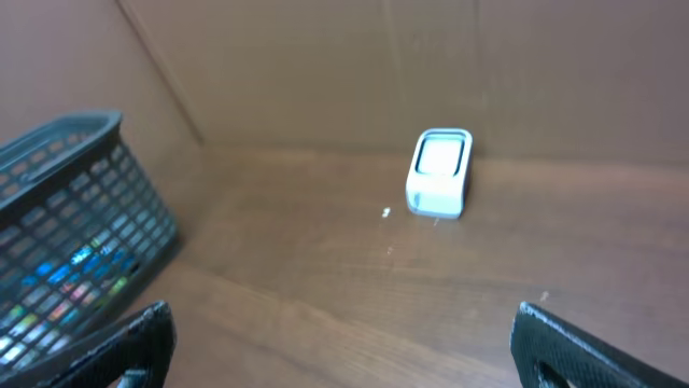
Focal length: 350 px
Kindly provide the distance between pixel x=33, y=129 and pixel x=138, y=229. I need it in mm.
303
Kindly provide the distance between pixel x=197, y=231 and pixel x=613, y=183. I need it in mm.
756
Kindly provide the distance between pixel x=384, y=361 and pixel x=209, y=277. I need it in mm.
359
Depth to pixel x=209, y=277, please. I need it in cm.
62.7
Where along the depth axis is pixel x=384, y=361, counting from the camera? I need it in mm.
424
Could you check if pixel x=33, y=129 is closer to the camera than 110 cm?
yes
